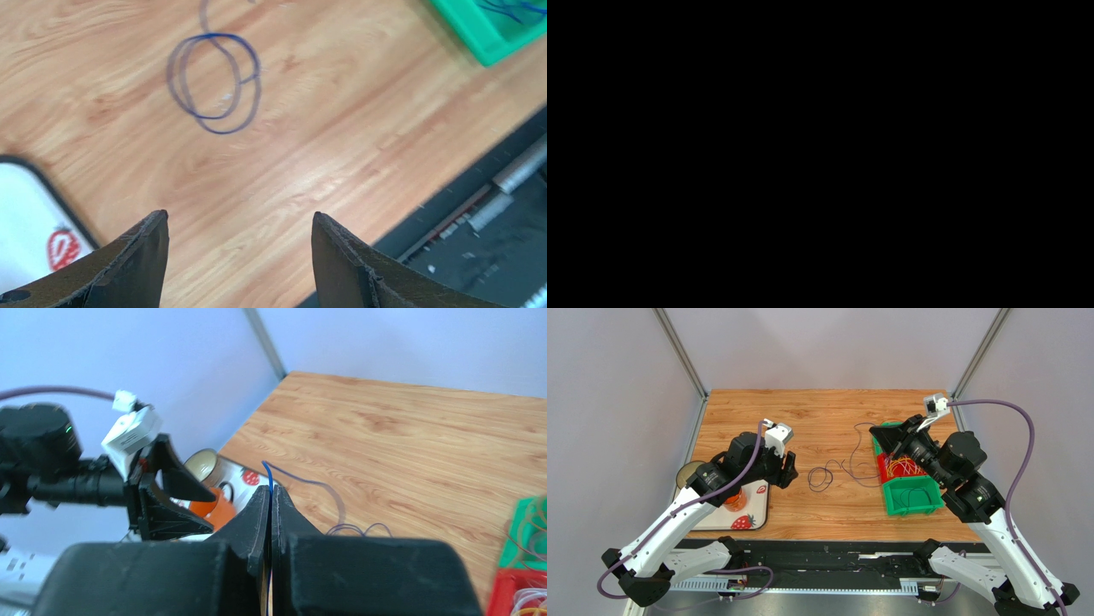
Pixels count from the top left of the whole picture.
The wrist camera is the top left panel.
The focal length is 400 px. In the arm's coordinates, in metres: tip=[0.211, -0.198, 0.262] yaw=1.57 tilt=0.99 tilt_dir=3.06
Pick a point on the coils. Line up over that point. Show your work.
Coils: pixel (212, 84)
Where the gripper would land: (212, 218)
Gap right in the image ≈ -0.002 m
Gap up in the image ≈ 0.135 m
Image right, in the arm's axes = (cos(yaw), sin(yaw)) = (cos(1.57), sin(1.57)) = (0.001, 1.000)
Image up, in the arm's axes = (-sin(yaw), cos(yaw)) = (-1.000, 0.001)
Move = gap right * image right + gap up * image up = -0.002 * (0.001, 1.000) + 0.135 * (-1.000, 0.001) = (-0.135, -0.002) m
Goal = tip + move = (0.211, -0.198) + (-0.135, -0.002) = (0.076, -0.200) m
Distance to move = sqrt((-0.135)^2 + (-0.002)^2) = 0.135 m
Lined up already (within 0.02 m)? 0.135 >= 0.02, so no
